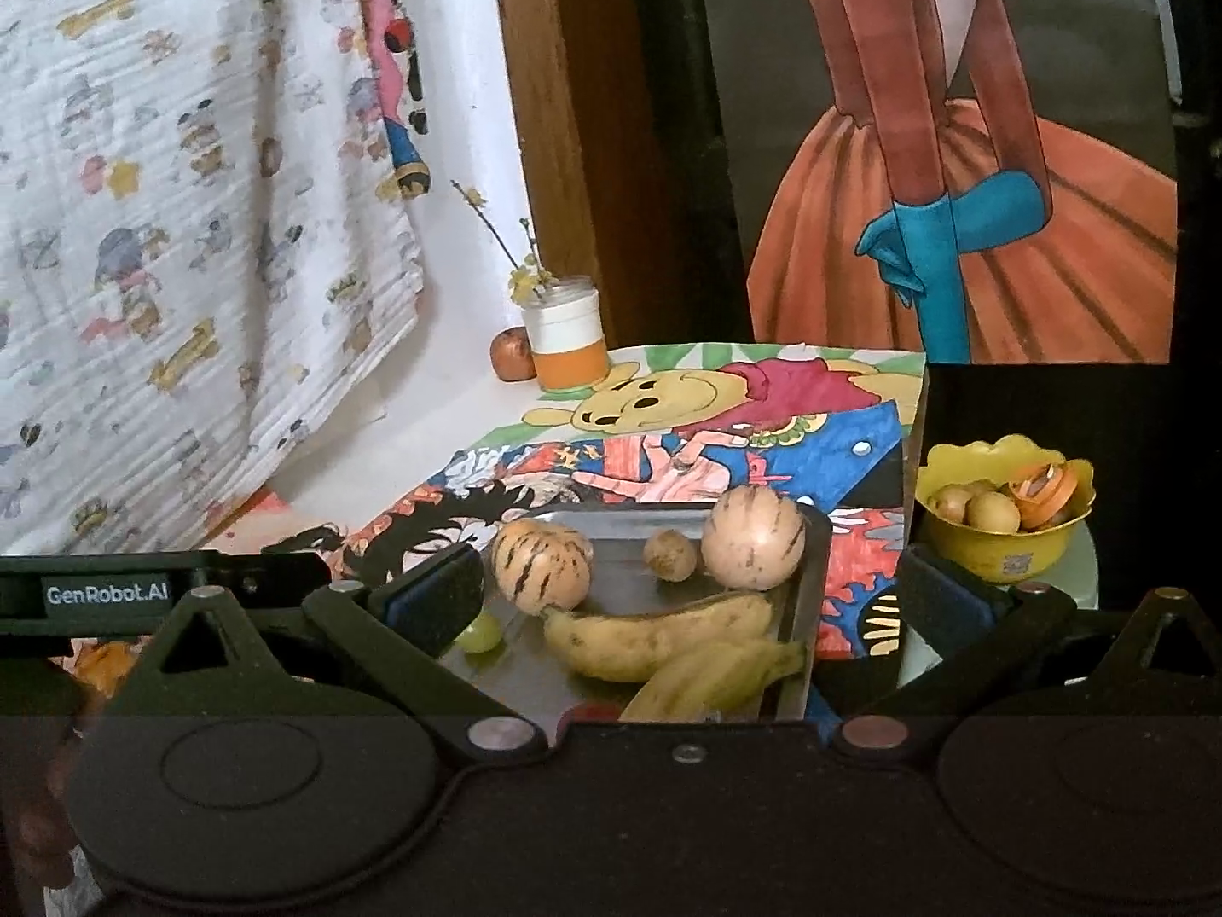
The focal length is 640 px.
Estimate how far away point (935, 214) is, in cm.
73.5
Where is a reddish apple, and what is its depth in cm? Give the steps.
Pixel: (511, 353)
Edges: (505, 329), (516, 382)
Apparent size = √((516 − 505)² + (382 − 329)²) = 54 px
True size ≈ 6.1 cm
Distance from the camera = focal length × true size / apparent size = 640 × 6.1 / 54 = 72.3 cm
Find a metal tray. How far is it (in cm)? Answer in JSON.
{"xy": [810, 576], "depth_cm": 29.3}
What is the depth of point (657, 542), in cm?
32.6
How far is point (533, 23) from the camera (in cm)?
61.4
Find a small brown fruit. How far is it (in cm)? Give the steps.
Pixel: (669, 554)
Edges: (669, 530), (672, 582)
Apparent size = √((672 − 669)² + (582 − 530)²) = 52 px
True size ≈ 2.8 cm
Distance from the camera = focal length × true size / apparent size = 640 × 2.8 / 52 = 34.5 cm
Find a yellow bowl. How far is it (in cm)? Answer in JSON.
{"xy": [1002, 550], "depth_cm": 58.6}
